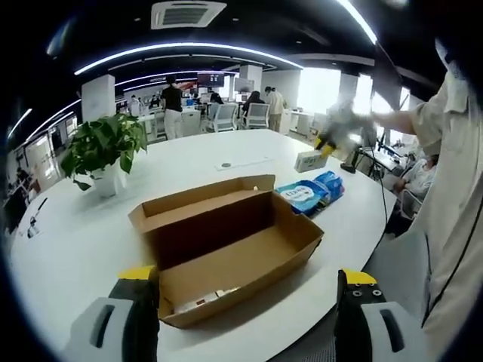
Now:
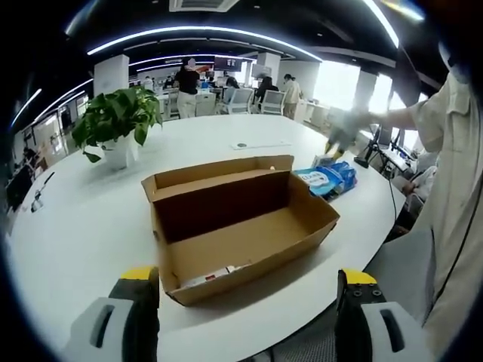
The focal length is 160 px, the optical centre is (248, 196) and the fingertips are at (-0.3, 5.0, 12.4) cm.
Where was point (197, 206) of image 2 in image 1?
[183, 234]
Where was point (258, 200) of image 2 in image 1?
[243, 223]
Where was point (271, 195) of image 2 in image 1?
[255, 216]
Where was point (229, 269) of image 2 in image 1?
[218, 294]
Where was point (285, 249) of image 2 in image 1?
[272, 270]
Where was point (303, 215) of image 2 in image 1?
[289, 233]
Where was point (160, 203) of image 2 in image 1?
[149, 233]
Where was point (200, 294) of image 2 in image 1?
[192, 318]
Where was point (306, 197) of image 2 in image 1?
[289, 216]
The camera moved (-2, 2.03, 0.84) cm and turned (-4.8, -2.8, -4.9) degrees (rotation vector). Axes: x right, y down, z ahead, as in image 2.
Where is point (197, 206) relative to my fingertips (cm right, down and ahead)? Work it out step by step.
In image 1: (183, 234)
Lens distortion: small
With the camera's turn undone = (183, 234) rotated by (4.8, 2.8, 4.9) degrees = (190, 214)
Disparity in y = 214 - 206 = 8 px, too small to triangulate
Estimated depth ≈ 27.6 cm
Right of the camera ≈ -9.3 cm
Down from the camera ≈ 1.7 cm
From the fingertips = (right, down, depth) - fingertips = (-9.3, 1.7, 27.6) - (-0.3, 5.0, 12.4) = (-9.0, -3.3, 15.2) cm
Would the fingertips close on that exact spot? no
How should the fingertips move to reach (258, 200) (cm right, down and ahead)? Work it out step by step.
In image 1: (243, 223)
Lens distortion: small
With the camera's turn undone = (243, 223) rotated by (4.8, 2.8, 4.9) degrees = (249, 209)
Disparity in x = 249 - 258 = -9 px, too small to triangulate
Estimated depth ≈ 34.5 cm
Right of the camera = (x - centre x) × depth / focal length = (258 - 248) × 34.5 / 160 = 2.2 cm
Down from the camera = (y - centre y) × depth / focal length = (200 - 196) × 34.5 / 160 = 0.9 cm
From the fingertips = (right, down, depth) - fingertips = (2.2, 0.9, 34.5) - (-0.3, 5.0, 12.4) = (2.5, -4.1, 22.1) cm
Would the fingertips close on that exact spot? no
